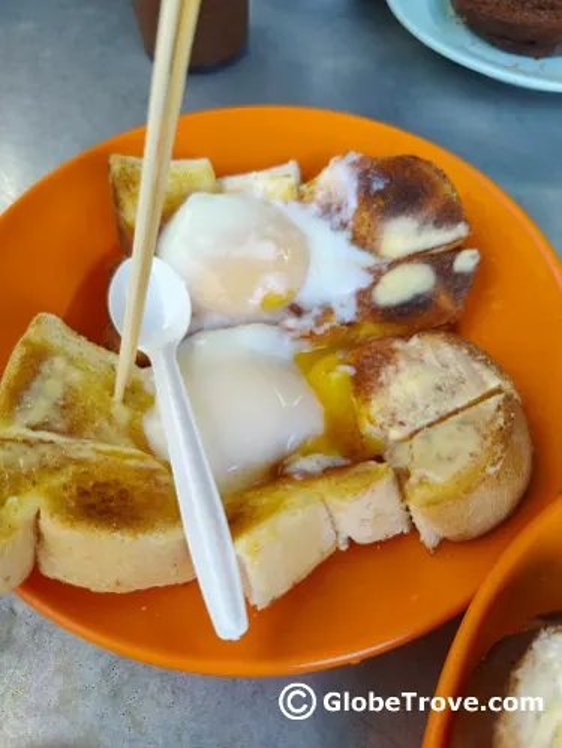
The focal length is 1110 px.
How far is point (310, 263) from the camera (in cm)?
37.6
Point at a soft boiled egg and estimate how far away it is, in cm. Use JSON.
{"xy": [261, 258], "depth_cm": 37.0}
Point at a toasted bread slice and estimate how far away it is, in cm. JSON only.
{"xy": [399, 300], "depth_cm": 37.4}
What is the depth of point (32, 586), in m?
0.319
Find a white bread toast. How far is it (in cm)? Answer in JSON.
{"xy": [370, 228], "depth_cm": 37.6}
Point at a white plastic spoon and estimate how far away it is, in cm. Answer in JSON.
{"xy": [185, 444], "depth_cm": 32.1}
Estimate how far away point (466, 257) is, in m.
0.373
